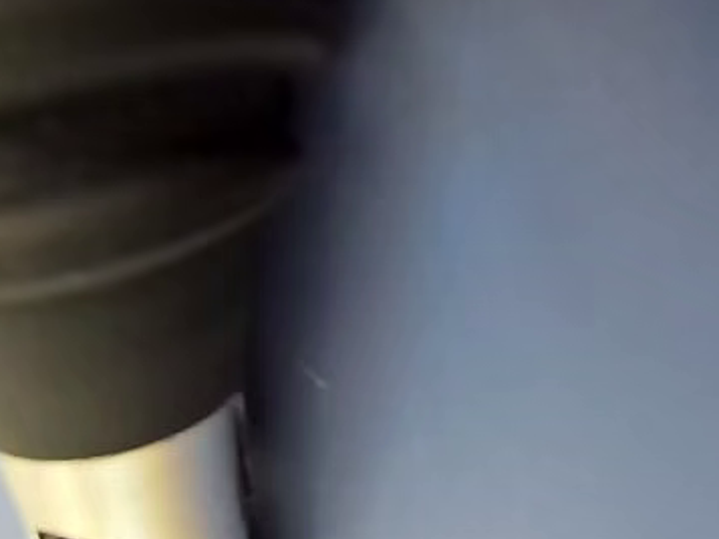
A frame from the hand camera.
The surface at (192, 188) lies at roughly 3 inches from the camera.
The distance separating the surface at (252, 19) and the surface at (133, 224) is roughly 1 inch.
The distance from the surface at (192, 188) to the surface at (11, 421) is 2 inches.
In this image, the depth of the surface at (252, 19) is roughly 3 inches.
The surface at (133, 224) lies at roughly 3 inches from the camera.
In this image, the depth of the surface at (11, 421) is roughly 3 inches.
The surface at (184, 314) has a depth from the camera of 3 inches.
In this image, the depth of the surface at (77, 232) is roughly 3 inches.
